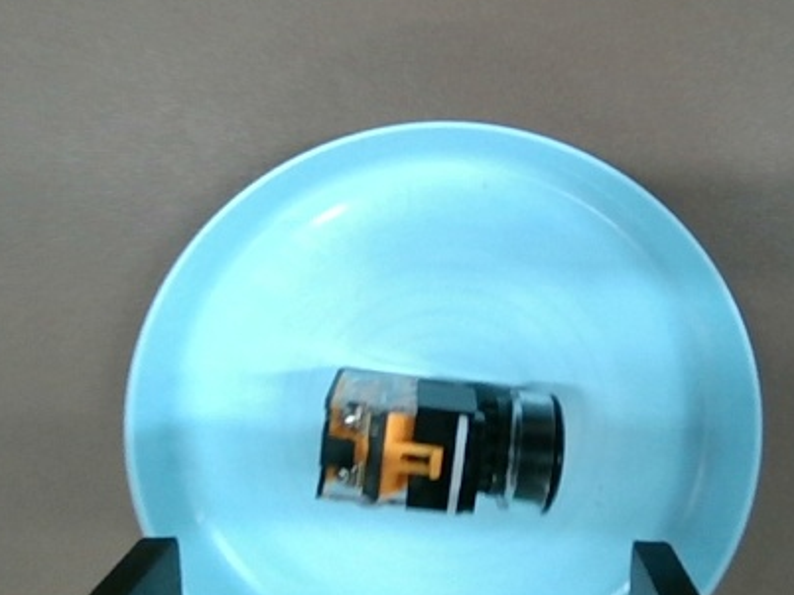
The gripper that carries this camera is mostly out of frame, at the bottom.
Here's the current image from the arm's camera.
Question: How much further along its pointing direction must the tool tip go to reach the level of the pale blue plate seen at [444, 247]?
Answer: 6.9 centimeters.

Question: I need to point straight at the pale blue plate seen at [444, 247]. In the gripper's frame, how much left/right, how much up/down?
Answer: 0.7 centimeters to the right; 7.0 centimeters up.

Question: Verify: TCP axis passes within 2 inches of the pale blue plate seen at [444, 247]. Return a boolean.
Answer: False

